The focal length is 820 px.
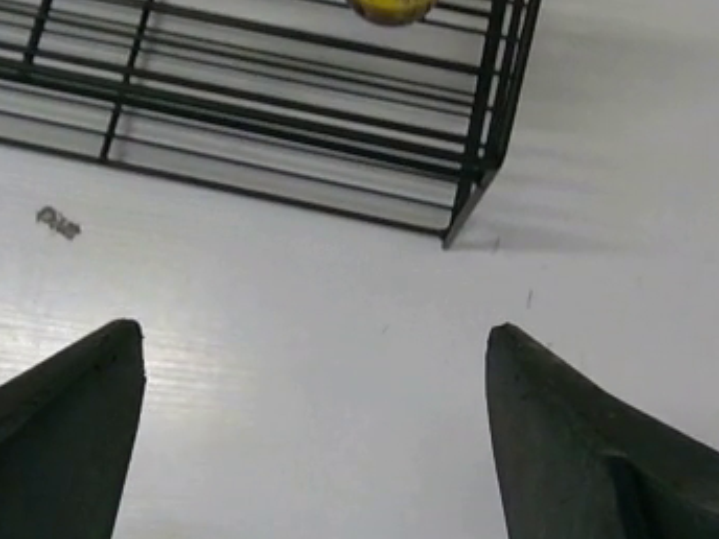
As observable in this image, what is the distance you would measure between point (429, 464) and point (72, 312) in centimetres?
22.5

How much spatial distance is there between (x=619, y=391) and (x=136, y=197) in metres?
0.307

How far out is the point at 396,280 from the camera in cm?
48.7

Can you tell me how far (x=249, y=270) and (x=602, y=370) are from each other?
0.214 metres

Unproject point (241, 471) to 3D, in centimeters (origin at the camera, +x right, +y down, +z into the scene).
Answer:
(-6.7, 11.4, 46.8)

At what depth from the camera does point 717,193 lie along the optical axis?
500 mm

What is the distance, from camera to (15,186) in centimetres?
49.0

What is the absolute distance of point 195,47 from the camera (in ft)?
1.655

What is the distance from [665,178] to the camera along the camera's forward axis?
500mm

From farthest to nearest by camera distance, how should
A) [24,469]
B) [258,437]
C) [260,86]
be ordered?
[260,86]
[258,437]
[24,469]

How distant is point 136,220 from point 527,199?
0.771 feet

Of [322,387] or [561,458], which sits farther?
[322,387]

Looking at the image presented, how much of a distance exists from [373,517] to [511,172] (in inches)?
8.56

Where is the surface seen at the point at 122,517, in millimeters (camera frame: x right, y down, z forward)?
(-134, 139, 463)

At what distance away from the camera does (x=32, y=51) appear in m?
0.363

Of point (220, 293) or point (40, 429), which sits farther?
point (220, 293)

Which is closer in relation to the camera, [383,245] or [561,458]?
[561,458]

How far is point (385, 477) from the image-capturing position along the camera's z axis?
469 mm

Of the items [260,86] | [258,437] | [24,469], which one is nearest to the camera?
[24,469]

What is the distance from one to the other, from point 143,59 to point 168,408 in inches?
8.41

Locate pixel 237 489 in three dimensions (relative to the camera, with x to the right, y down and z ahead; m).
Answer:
(-0.069, 0.124, 0.466)

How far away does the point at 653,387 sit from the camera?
481 millimetres

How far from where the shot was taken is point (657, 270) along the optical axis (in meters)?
0.491
